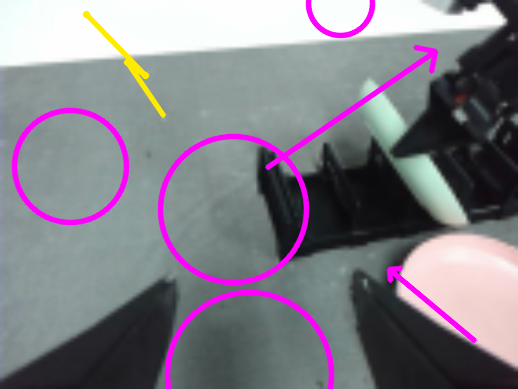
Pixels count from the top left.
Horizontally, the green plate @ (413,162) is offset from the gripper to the right.
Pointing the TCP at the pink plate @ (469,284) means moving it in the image down.
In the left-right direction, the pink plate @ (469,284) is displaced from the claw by 23 centimeters to the right.
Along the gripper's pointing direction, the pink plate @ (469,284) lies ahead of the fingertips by 25 centimeters.
